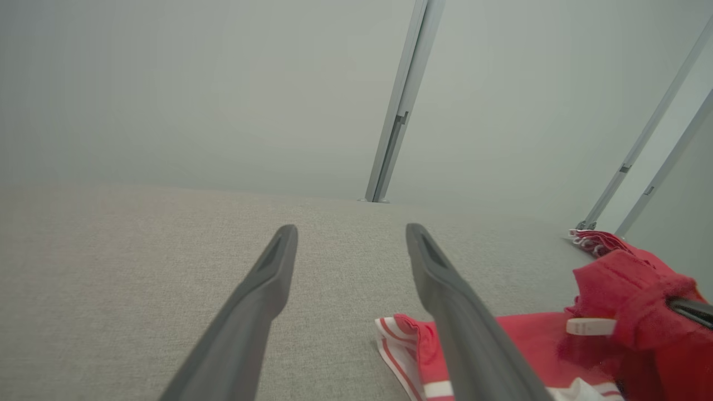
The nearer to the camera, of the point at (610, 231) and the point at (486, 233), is the point at (486, 233).
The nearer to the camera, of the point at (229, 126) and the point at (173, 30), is the point at (173, 30).
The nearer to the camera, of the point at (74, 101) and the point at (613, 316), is the point at (613, 316).
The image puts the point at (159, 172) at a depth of 61.3 centimeters.
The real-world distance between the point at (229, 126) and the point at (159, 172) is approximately 19.7 centimeters.
